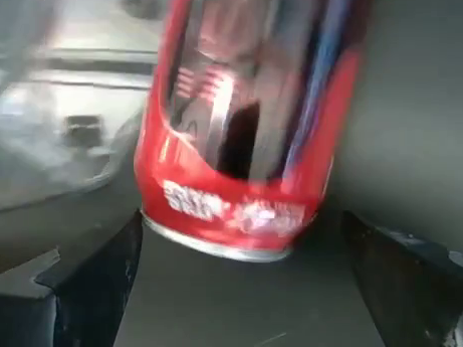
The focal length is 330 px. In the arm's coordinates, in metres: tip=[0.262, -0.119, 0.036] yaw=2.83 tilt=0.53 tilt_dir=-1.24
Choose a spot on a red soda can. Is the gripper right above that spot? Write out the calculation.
Red soda can: at (235, 136)
Where the gripper would land: (242, 224)
Gap right in the picture: about 0.003 m
Gap up in the picture: about 0.026 m
Picture right, in the arm's axes = (cos(yaw), sin(yaw)) = (cos(2.83), sin(2.83)) = (-0.952, 0.307)
Picture up, in the arm's axes = (-sin(yaw), cos(yaw)) = (-0.307, -0.952)
Move = gap right * picture right + gap up * picture up = 0.003 * (-0.952, 0.307) + 0.026 * (-0.307, -0.952) = (-0.011, -0.024) m
New position = tip + move = (0.262, -0.119) + (-0.011, -0.024) = (0.251, -0.143) m
Distance to move = sqrt((-0.011)^2 + (-0.024)^2) = 0.026 m
Lined up (within 0.02 m)? 0.026 >= 0.02, so no
